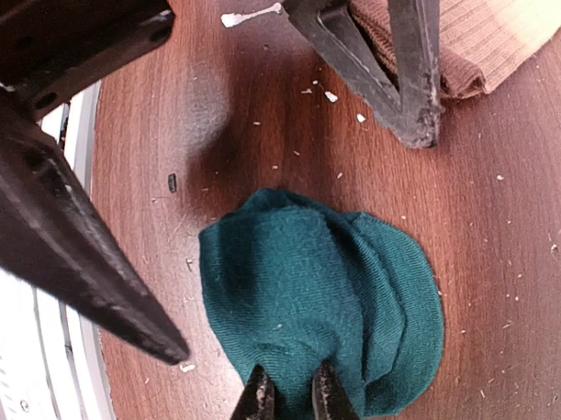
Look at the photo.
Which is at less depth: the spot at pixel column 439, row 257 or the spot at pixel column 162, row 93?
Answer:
the spot at pixel column 439, row 257
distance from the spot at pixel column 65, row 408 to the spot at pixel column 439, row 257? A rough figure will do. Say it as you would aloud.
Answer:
nine inches
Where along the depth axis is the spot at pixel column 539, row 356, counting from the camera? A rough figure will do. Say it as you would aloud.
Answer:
four inches
